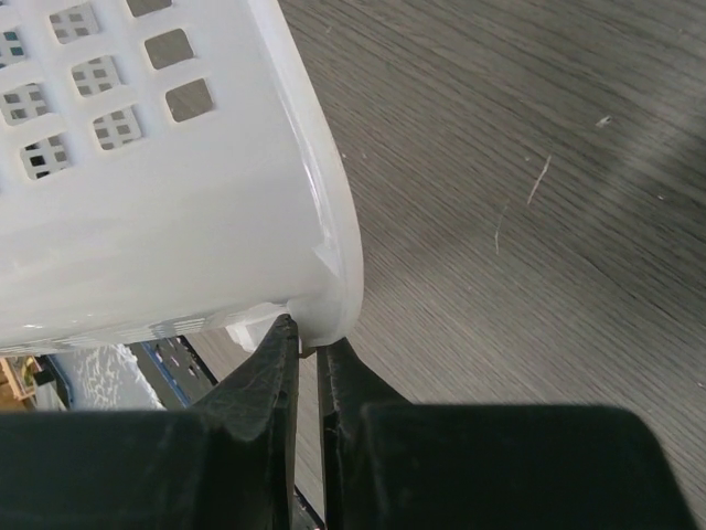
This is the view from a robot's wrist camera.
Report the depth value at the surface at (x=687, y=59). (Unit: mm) 126
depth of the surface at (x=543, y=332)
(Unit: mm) 172
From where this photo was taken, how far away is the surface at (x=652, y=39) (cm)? 12.9
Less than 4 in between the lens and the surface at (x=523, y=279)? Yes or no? No.
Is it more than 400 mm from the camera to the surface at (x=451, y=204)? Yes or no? No.
